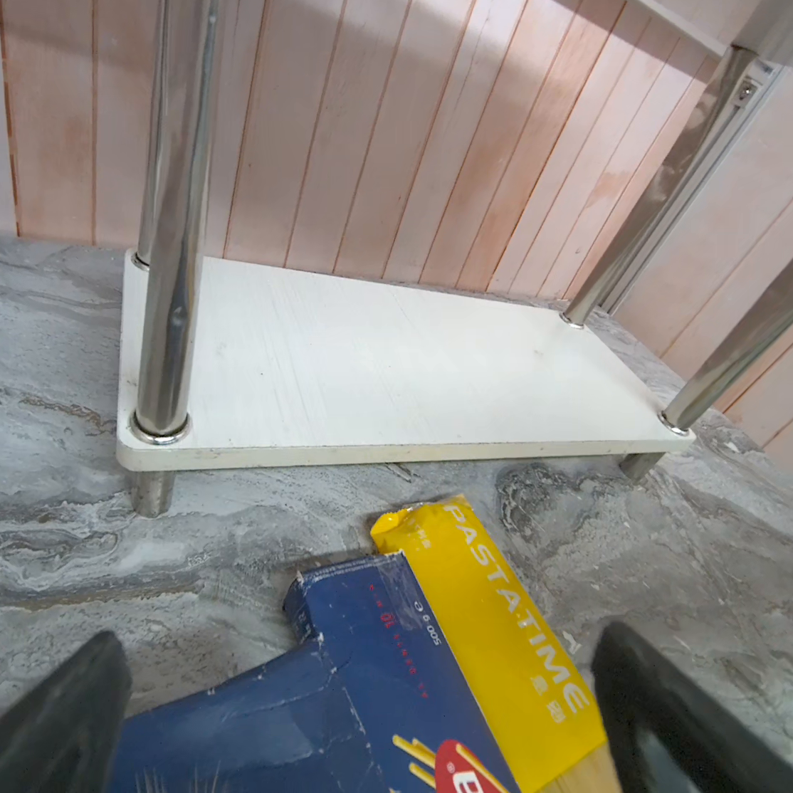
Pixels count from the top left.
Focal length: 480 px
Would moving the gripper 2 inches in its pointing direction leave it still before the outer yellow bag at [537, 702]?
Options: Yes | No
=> Yes
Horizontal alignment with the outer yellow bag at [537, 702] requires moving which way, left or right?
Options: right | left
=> right
